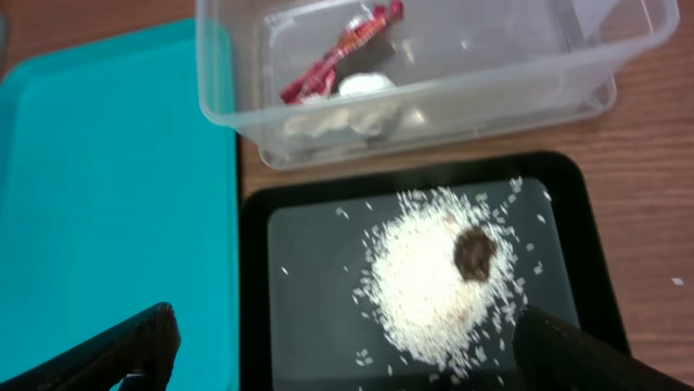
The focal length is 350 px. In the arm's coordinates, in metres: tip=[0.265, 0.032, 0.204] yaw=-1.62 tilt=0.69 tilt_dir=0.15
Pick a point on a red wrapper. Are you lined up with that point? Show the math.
Red wrapper: at (317, 80)
Spot straight below the gripper: (385, 296)
Error right in the picture ≈ -0.057 m
Error up in the picture ≈ 0.190 m
Picture right, in the arm's axes = (cos(yaw), sin(yaw)) = (cos(-1.62), sin(-1.62)) = (-0.049, -0.999)
Picture up, in the arm's axes = (-sin(yaw), cos(yaw)) = (0.999, -0.049)
Move = error right × picture right + error up × picture up = -0.057 × (-0.049, -0.999) + 0.190 × (0.999, -0.049) = (0.193, 0.048) m
Goal = tip + move = (0.265, 0.032) + (0.193, 0.048) = (0.458, 0.080) m
Distance to move = √(0.193² + 0.048²) = 0.199 m
Lined up (within 0.02 m)? 0.199 ≥ 0.02, so no
